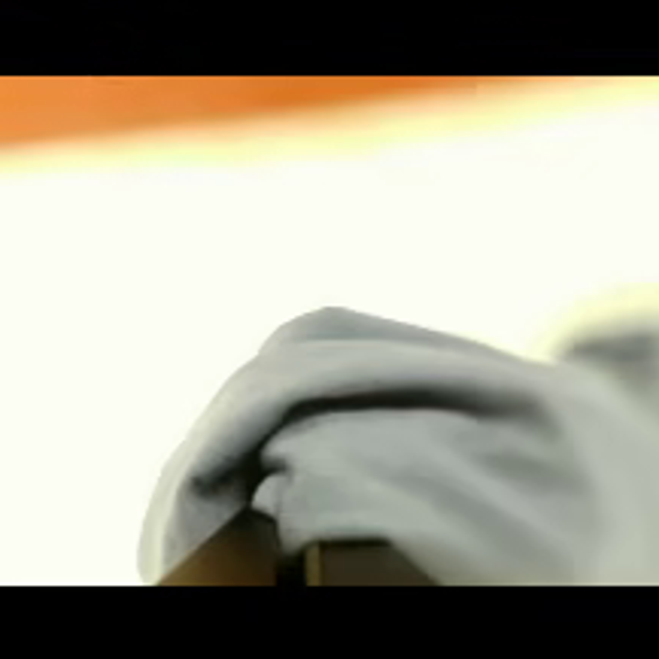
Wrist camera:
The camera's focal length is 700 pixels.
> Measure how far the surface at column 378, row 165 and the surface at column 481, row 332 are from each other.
131 mm
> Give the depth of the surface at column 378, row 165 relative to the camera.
464 mm
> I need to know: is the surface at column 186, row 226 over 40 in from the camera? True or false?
false
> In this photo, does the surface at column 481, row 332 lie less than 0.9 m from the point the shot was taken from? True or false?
true
